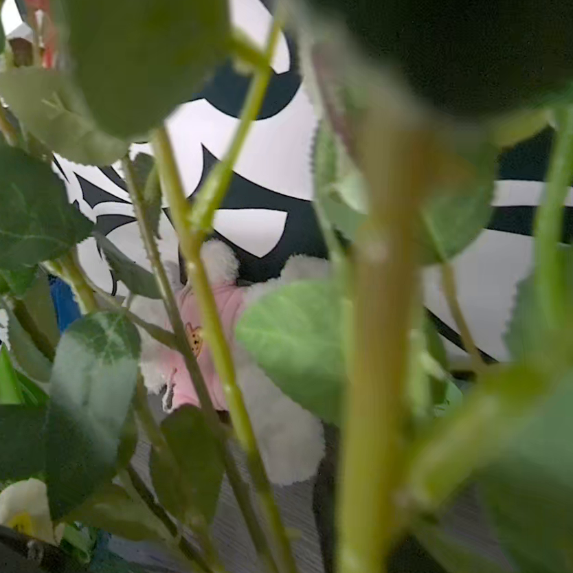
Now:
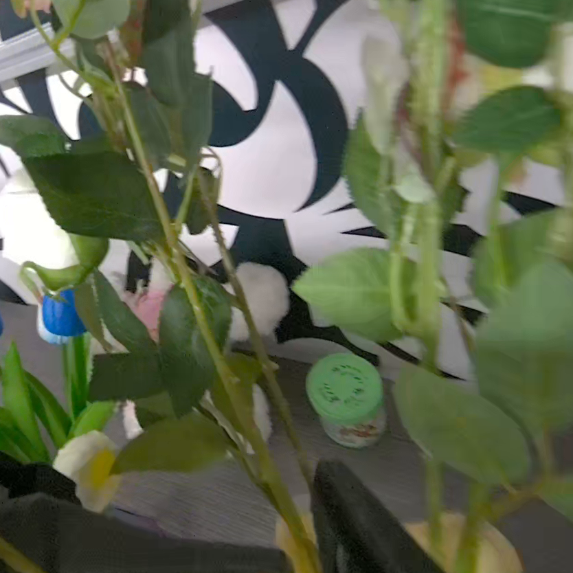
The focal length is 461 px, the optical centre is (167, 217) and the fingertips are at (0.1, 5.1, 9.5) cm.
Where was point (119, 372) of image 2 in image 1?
out of view
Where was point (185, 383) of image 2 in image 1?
[76, 460]
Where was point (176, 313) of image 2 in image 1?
[71, 363]
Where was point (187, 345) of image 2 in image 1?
[84, 409]
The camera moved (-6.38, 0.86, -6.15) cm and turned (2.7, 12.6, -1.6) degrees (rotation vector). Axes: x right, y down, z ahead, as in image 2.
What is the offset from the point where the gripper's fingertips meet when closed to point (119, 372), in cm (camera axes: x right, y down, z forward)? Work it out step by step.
In image 1: out of view, so can't triangulate
Estimated depth ≈ 18.6 cm
Right of the camera ≈ -1.9 cm
Down from the camera ≈ 5.8 cm
Offset = (right, down, depth) - fingertips = (-1.9, 5.8, 18.6) - (0.1, 5.1, 9.5) = (-2.0, 0.7, 9.1) cm
Is that point where the fingertips would close? no
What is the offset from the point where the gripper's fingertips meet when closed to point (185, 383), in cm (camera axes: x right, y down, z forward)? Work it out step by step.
In image 1: (76, 460)
Lens distortion: small
Without the rotation = (76, 460) rotated by (-2.7, -12.6, 1.6) degrees = (-48, 504)
Parallax in x = -48 - 185 = -233 px
Pixels from centre = -48 - 167 = -215 px
Depth = (focal length · move right - pixels from centre · move ahead) / parallax = (461 · (-6.38) - (-215) · (-6.15)) / (-233) = (-2941.18 - 1322.25) / (-233) = -4263.43 / (-233) = 18.3 cm
Right of the camera ≈ 0.7 cm
Down from the camera ≈ 6.1 cm
Offset = (right, down, depth) - fingertips = (0.7, 6.1, 18.3) - (0.1, 5.1, 9.5) = (0.6, 1.0, 8.8) cm
Is that point where the fingertips would close? no
